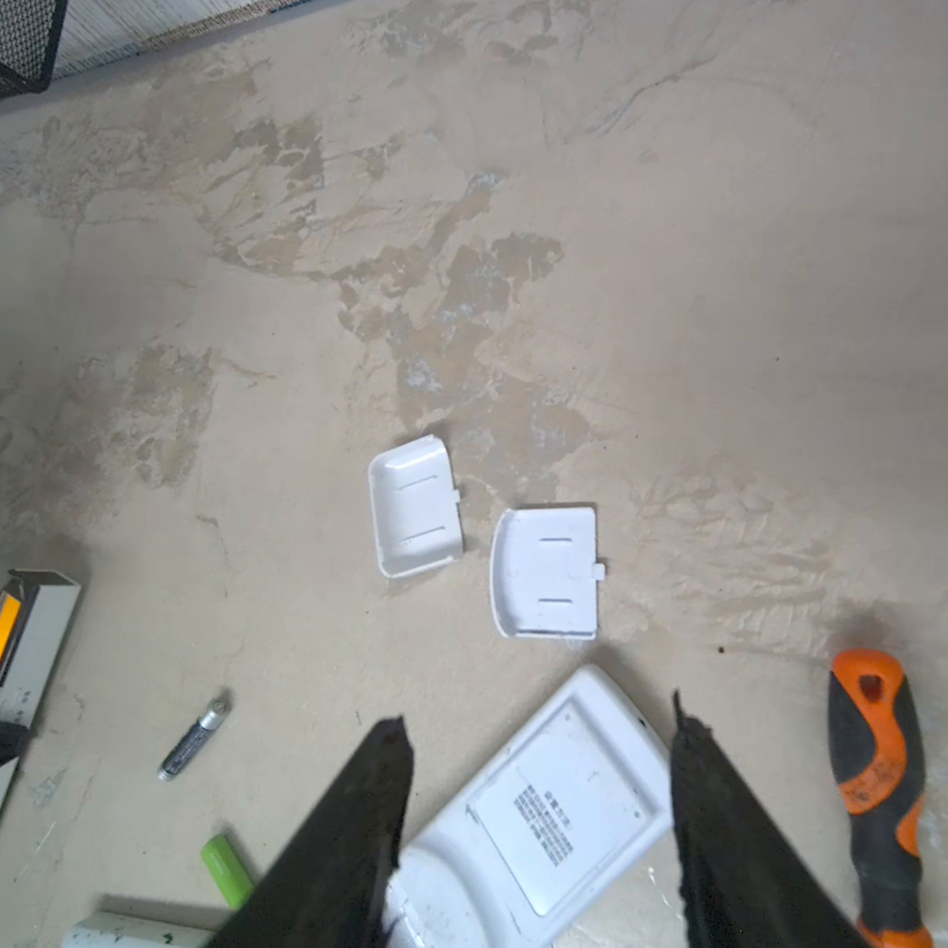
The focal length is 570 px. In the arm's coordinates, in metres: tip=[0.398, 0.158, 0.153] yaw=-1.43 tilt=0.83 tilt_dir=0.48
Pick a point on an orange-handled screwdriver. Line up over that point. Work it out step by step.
Orange-handled screwdriver: at (875, 739)
Where the gripper would land: (653, 681)
Offset right in the image ≈ 0.068 m
Offset up in the image ≈ -0.012 m
Image right, in the arm's axes = (cos(yaw), sin(yaw)) = (cos(-1.43), sin(-1.43)) = (0.140, -0.990)
Image up, in the arm's axes = (-sin(yaw), cos(yaw)) = (0.990, 0.140)
Move = offset right × image right + offset up × image up = 0.068 × (0.140, -0.990) + (-0.012) × (0.990, 0.140) = (-0.002, -0.069) m
Goal = tip + move = (0.398, 0.158) + (-0.002, -0.069) = (0.396, 0.089) m
Length of the move = √((-0.002)² + (-0.069)²) = 0.069 m
Lined up before moving (within 0.02 m)? 0.069 ≥ 0.02, so no
